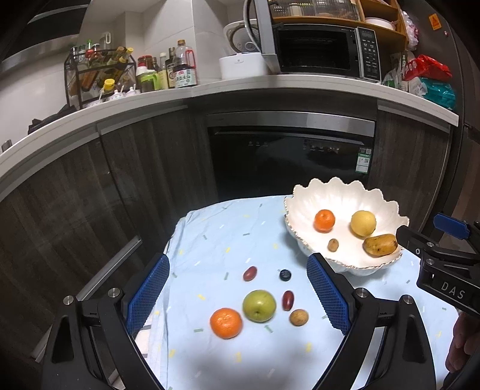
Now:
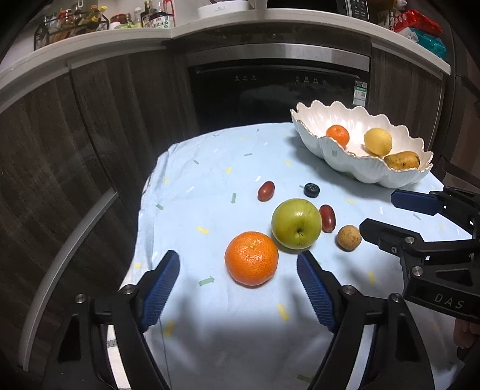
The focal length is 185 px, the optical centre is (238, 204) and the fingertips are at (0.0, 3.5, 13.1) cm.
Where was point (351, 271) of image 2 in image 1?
[293, 340]
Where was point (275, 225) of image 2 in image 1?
[244, 306]
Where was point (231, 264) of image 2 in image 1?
[212, 325]
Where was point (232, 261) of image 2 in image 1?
[212, 323]
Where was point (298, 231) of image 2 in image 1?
[257, 312]
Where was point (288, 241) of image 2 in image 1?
[250, 316]
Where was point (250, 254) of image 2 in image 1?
[222, 322]
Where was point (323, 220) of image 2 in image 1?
[282, 303]
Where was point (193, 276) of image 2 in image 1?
[191, 325]
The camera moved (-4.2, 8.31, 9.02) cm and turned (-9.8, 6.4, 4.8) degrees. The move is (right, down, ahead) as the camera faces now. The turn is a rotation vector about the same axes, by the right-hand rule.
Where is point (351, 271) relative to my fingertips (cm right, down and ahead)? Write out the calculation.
Match in image 1: (293, 340)
Lens distortion: large, but it mostly cancels out here
With the camera's turn undone = (293, 340) rotated by (9.8, -6.4, -4.8) degrees = (275, 290)
Disparity in x = 275 − 351 = -76 px
Pixels from centre = 275 − 238 = 37 px
Depth = (focal length × move right − pixels from centre × move ahead) / disparity = (185 × (-4.2) − 37 × 9.02) / (-76) = (-777 − 333.74) / (-76) = -1110.74 / (-76) = 14.6 cm
Right of the camera ≈ 11.0 cm
Down from the camera ≈ 6.5 cm
Offset = (right, down, depth) − fingertips = (11.0, 6.5, 14.6) − (0.0, 3.5, 13.1) = (11.0, 3.0, 1.5) cm
Would the fingertips close on that exact spot? no
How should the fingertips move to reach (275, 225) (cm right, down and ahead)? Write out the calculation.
Match in image 1: (244, 306)
Lens distortion: large, but it mostly cancels out here
With the camera's turn undone = (244, 306) rotated by (9.8, -6.4, -4.8) degrees = (230, 268)
Disparity in x = 230 − 275 = -45 px
Pixels from centre = 230 − 238 = -8 px
Depth = (focal length × move right − pixels from centre × move ahead) / disparity = (185 × (-4.2) − (-8) × 9.02) / (-45) = (-777 − (-72.16)) / (-45) = -704.84 / (-45) = 15.7 cm
Right of the camera = (x − centre x) × depth / focal length = (275 − 238) × 15.7 / 185 = 3.1 cm
Down from the camera = (y − centre y) × depth / focal length = (225 − 204) × 15.7 / 185 = 1.8 cm
Offset = (right, down, depth) − fingertips = (3.1, 1.8, 15.7) − (0.0, 3.5, 13.1) = (3.1, -1.7, 2.6) cm
Would the fingertips close on that exact spot? no
